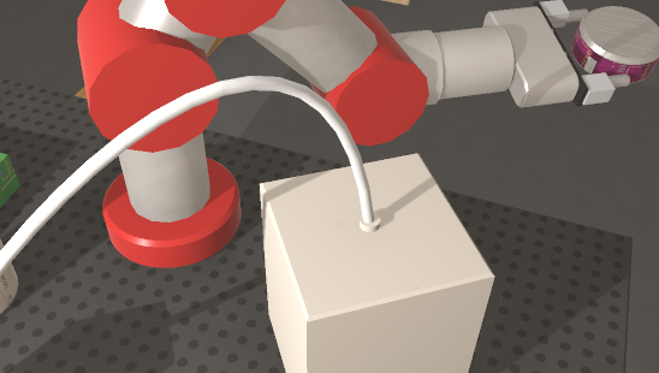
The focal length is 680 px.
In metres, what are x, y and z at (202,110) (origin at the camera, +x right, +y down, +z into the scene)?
(-0.096, -0.058, 0.515)

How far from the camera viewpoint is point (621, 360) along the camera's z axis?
1.790ft

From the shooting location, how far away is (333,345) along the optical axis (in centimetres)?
41.0

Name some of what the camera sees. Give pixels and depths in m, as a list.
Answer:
- can (618,42): 0.675 m

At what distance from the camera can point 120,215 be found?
60.5cm

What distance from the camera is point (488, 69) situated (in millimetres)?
648

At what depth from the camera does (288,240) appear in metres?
0.43

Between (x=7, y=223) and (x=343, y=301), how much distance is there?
400mm

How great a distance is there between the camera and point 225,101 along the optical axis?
1.93 m

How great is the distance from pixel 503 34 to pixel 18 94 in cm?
55.0

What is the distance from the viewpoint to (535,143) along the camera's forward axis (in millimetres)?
1816

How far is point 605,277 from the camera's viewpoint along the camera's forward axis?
608 mm

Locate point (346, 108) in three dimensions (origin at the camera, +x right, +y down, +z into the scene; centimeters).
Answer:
(1.6, -7.0, 61.5)
